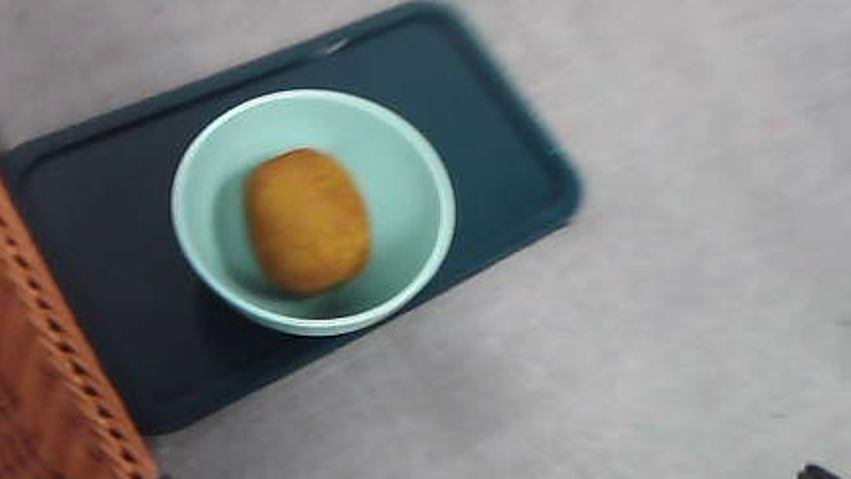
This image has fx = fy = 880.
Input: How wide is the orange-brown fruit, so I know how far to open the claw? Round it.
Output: 5 centimetres.
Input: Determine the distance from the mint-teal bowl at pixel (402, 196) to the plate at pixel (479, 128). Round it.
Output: 9 centimetres.
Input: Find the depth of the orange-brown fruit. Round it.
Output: 40 centimetres.
